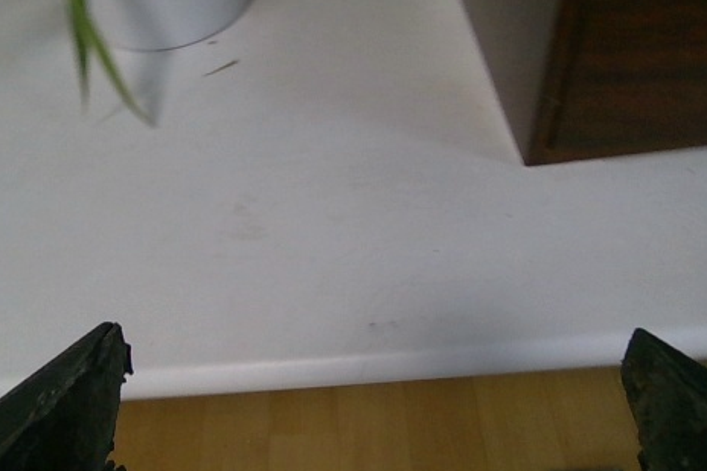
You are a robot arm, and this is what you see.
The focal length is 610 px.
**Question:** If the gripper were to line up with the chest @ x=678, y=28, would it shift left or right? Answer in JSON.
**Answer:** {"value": "right"}

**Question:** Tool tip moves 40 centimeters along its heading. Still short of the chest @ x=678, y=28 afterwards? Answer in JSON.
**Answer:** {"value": false}

